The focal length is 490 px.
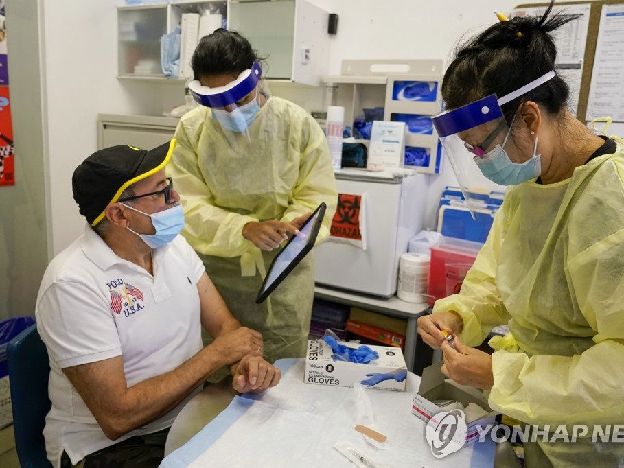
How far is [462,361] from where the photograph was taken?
103 centimetres

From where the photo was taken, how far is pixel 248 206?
1793 millimetres

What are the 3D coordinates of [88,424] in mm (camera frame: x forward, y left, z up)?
(1251, 567, -485)

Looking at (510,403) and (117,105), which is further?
(117,105)

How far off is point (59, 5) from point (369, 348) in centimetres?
265

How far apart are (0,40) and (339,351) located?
239cm

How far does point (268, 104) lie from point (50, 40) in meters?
1.81

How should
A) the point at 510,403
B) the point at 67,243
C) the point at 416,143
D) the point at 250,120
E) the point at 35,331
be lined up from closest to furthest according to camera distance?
the point at 510,403, the point at 35,331, the point at 250,120, the point at 416,143, the point at 67,243

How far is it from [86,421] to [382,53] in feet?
7.53

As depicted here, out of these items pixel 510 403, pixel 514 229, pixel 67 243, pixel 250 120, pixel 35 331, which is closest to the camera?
pixel 510 403

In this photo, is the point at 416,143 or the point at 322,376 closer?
the point at 322,376

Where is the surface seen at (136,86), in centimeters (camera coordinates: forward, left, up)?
(334, 119, 101)

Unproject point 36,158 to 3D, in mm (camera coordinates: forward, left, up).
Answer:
(2764, 1542, 421)

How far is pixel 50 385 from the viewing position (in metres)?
1.30

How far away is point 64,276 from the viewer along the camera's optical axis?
46.6 inches

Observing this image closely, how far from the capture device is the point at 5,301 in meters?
2.71

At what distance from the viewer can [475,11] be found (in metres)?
2.46

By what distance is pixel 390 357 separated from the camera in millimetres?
1357

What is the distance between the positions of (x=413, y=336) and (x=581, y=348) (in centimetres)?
138

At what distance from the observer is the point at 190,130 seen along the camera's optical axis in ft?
5.84

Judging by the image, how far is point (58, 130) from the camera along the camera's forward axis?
2871mm

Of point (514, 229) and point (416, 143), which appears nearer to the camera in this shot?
point (514, 229)

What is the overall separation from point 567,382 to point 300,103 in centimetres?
240
